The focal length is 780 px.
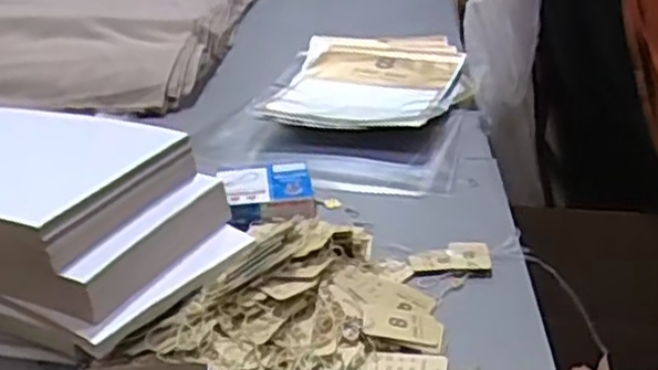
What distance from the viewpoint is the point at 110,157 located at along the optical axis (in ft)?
2.598

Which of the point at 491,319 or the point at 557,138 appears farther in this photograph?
the point at 557,138

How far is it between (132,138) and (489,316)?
38.2 cm

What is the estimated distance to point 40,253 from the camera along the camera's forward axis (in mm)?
591

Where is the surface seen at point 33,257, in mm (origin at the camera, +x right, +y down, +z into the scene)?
(-223, 55, 597)

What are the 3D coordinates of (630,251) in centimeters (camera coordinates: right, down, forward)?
(46.1, 10.1, 117.4)

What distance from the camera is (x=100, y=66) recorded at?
3.978 ft

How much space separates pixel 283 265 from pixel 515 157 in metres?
0.568

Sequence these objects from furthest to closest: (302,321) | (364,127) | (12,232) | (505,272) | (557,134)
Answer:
1. (557,134)
2. (364,127)
3. (505,272)
4. (302,321)
5. (12,232)

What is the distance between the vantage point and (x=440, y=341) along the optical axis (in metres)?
0.649

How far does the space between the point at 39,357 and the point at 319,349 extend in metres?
0.235

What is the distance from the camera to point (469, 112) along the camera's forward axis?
1119 millimetres

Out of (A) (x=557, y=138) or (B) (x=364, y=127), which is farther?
(A) (x=557, y=138)

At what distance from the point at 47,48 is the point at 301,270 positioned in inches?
28.87

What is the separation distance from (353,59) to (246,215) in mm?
530

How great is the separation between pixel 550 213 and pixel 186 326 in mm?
704

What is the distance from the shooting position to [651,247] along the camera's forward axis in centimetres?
116.7

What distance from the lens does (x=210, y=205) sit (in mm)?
742

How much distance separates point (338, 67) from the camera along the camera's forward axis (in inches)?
49.66

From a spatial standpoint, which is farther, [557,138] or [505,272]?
[557,138]

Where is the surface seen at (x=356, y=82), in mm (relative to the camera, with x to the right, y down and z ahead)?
(44, -161, 1227)

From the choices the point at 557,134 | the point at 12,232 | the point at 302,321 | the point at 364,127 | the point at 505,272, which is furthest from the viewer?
the point at 557,134

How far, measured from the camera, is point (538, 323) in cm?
66.9
